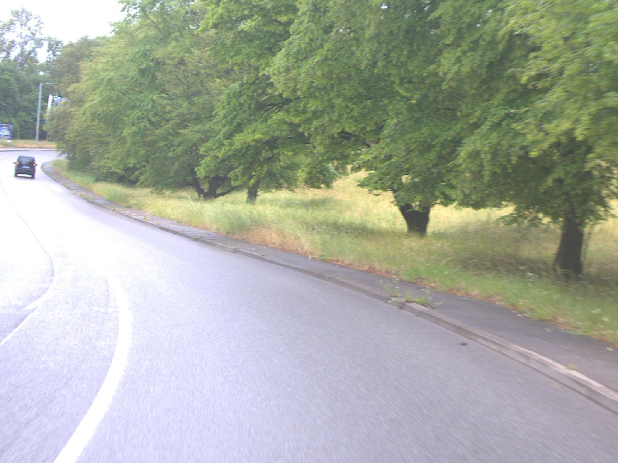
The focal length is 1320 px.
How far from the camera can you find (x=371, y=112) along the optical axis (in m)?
24.7

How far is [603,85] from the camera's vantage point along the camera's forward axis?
1378 centimetres

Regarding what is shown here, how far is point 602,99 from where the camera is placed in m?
13.8

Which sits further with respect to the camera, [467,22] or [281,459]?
[467,22]

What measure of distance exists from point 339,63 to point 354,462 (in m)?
17.3

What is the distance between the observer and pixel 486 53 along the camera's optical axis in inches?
874

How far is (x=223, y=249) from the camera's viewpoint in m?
34.0

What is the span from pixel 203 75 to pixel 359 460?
59.8 metres

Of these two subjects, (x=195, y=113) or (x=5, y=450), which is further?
(x=195, y=113)

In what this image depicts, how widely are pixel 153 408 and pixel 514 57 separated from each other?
45.1ft

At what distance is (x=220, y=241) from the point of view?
3648 cm

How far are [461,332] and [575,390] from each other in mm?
4660

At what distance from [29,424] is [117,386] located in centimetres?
193

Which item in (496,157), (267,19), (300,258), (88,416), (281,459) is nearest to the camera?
(281,459)

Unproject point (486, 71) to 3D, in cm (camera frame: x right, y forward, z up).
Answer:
(302, 2240, 270)

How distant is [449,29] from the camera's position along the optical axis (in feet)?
80.3

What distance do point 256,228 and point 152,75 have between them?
30.9 metres

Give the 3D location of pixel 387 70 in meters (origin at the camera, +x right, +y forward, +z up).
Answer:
(1.54, 25.71, 3.12)

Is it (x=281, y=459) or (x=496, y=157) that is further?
(x=496, y=157)

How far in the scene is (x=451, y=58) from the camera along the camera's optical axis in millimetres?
24178

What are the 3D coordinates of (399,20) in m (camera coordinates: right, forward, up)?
(1.69, 24.73, 3.92)

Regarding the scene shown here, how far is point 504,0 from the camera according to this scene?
22.4 metres

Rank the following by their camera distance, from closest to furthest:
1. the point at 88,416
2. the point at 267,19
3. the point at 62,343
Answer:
1. the point at 88,416
2. the point at 62,343
3. the point at 267,19
